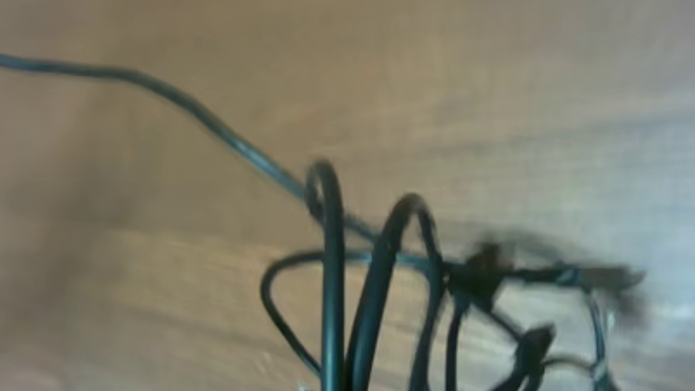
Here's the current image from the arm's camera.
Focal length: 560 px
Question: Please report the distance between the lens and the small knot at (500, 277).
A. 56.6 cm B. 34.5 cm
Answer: B. 34.5 cm

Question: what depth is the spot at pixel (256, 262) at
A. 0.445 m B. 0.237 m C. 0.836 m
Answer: A. 0.445 m

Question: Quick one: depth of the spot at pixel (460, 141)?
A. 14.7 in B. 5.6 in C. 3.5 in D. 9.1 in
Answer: A. 14.7 in

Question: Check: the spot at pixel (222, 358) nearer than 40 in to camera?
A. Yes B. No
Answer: A. Yes

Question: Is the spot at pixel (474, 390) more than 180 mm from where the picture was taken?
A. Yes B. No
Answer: A. Yes

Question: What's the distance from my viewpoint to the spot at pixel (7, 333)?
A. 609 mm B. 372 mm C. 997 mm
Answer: A. 609 mm

